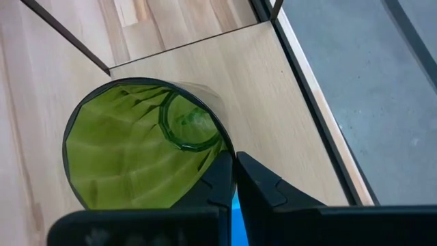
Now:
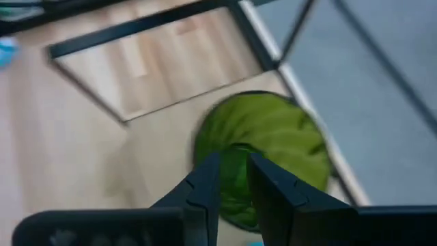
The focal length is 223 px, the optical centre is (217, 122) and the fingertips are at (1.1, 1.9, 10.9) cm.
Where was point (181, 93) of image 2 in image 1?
[170, 42]
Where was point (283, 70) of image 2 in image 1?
[277, 20]
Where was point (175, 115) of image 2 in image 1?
[158, 64]
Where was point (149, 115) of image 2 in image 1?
[131, 63]
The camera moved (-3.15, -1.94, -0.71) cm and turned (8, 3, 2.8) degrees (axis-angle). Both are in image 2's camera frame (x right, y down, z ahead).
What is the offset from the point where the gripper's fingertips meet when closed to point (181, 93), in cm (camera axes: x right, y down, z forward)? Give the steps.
Same point in image 1: (170, 42)
Lens distortion: small
With the camera's turn undone = (170, 42) rotated by (-8, -3, -2.8) degrees = (157, 77)
Parallax in x = 157 - 181 = -24 px
Pixels from centre = 157 - 217 = -60 px
Depth = (focal length * move right - pixels from centre * move ahead) / parallax = (223 * (-3.15) - (-60) * (-0.71)) / (-24) = (-702.45 - 42.6) / (-24) = -745.05 / (-24) = 31.0 cm
Right of the camera = (x - centre x) * depth / focal length = (181 - 217) * 31.0 / 223 = -5.0 cm
Down from the camera = (y - centre y) * depth / focal length = (93 - 122) * 31.0 / 223 = -4.0 cm
From the fingertips = (right, down, depth) - fingertips = (-5.0, -4.0, 31.0) - (1.1, 1.9, 10.9) = (-6.1, -5.9, 20.1) cm
Is that point where the fingertips would close? no
